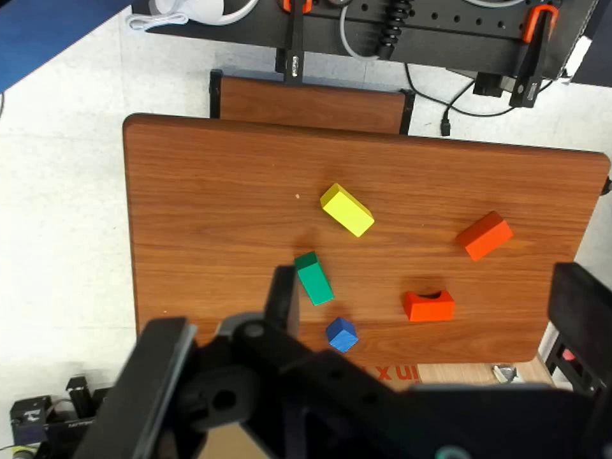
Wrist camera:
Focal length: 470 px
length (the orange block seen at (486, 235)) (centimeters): 6.4
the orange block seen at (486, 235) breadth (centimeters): 4.5
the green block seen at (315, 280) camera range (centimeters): 56.8
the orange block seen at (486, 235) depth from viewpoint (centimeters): 61.3
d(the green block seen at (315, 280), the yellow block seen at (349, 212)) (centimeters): 9.3
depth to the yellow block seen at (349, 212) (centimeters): 56.0
